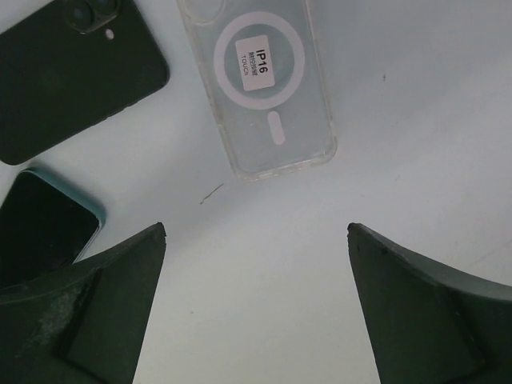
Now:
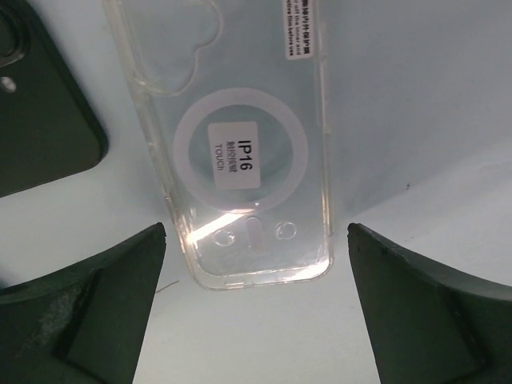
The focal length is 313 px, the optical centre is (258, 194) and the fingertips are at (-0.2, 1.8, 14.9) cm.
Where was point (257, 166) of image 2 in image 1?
[270, 69]
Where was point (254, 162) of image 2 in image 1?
[268, 65]
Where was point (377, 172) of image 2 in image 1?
[357, 66]
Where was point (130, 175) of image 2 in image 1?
[187, 90]
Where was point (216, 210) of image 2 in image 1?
[246, 108]
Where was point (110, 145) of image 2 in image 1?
[173, 68]
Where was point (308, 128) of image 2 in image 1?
[302, 35]
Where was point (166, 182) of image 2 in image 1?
[210, 93]
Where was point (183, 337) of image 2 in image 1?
[231, 234]
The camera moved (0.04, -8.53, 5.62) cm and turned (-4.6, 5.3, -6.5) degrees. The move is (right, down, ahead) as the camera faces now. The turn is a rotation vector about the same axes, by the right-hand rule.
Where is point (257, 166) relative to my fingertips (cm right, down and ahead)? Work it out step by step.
Match in image 1: (270, 69)
Lens distortion: small
With the camera's turn undone = (270, 69) rotated by (4.6, -5.3, 6.5) degrees = (257, 40)
Parallax in y = 40 - 166 = -126 px
Pixels from centre = 40 - 194 = -154 px
Depth = (focal length * move down - pixels from centre * move ahead) / parallax = (313 * (-8.53) - (-154) * 5.62) / (-126) = (-2669.89 - (-865.48)) / (-126) = -1804.41 / (-126) = 14.3 cm
Right of the camera = (x - centre x) * depth / focal length = (257 - 258) * 14.3 / 313 = 0.0 cm
Down from the camera = (y - centre y) * depth / focal length = (166 - 194) * 14.3 / 313 = -1.3 cm
Offset = (right, down, depth) - fingertips = (0.0, -1.3, 14.3) - (-0.2, 1.8, 14.9) = (0.2, -3.1, -0.6) cm
Between the fingers? no
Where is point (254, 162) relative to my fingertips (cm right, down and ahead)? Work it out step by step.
Match in image 1: (268, 65)
Lens distortion: small
With the camera's turn undone = (268, 65) rotated by (4.6, -5.3, 6.5) degrees = (255, 35)
Parallax in y = 35 - 162 = -127 px
Pixels from centre = 35 - 194 = -159 px
Depth = (focal length * move down - pixels from centre * move ahead) / parallax = (313 * (-8.53) - (-159) * 5.62) / (-127) = (-2669.89 - (-893.58)) / (-127) = -1776.31 / (-127) = 14.0 cm
Right of the camera = (x - centre x) * depth / focal length = (254 - 258) * 14.0 / 313 = -0.2 cm
Down from the camera = (y - centre y) * depth / focal length = (162 - 194) * 14.0 / 313 = -1.4 cm
Offset = (right, down, depth) - fingertips = (-0.2, -1.4, 14.0) - (-0.2, 1.8, 14.9) = (0.0, -3.2, -0.9) cm
Between the fingers? no
